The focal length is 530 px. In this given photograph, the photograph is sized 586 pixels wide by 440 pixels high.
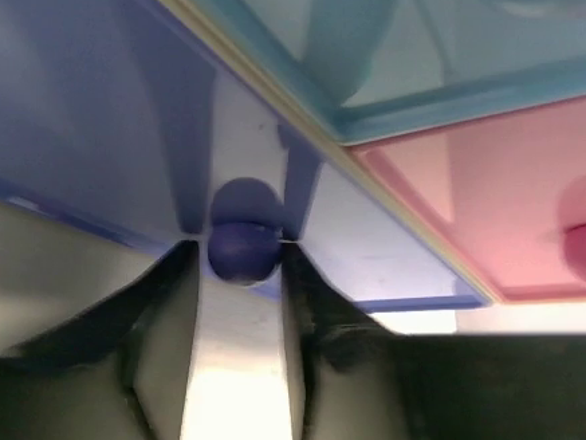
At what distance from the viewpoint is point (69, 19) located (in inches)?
2.59

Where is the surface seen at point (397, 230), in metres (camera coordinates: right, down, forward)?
(0.026, 0.002, 0.133)

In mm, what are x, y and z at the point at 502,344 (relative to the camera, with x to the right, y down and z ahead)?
(13, 8, 35)

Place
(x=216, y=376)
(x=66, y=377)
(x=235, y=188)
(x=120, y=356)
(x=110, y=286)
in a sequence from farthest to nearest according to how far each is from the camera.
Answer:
(x=216, y=376)
(x=110, y=286)
(x=235, y=188)
(x=120, y=356)
(x=66, y=377)

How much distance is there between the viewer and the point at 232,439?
0.607ft

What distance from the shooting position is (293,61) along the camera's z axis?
7.6cm

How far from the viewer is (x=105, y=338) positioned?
7.8cm

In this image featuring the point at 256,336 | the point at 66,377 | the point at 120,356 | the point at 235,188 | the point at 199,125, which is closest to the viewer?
the point at 66,377

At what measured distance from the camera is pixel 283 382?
22.0 centimetres

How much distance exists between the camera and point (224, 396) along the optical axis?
18.5cm

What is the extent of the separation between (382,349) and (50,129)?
79 millimetres

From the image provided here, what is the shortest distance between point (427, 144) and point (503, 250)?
65 millimetres

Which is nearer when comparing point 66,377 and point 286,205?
point 66,377

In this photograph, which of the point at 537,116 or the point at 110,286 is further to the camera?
the point at 110,286

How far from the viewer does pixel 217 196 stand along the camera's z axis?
0.395ft

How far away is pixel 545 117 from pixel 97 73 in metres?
0.071

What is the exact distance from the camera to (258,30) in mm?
69

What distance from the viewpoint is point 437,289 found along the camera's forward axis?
186 millimetres

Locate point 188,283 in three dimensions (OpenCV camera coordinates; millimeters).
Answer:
(-24, 15, 121)

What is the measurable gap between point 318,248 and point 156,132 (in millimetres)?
72

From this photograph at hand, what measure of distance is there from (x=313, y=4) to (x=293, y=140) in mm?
30

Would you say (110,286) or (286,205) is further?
(110,286)

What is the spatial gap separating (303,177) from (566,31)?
5.4 centimetres
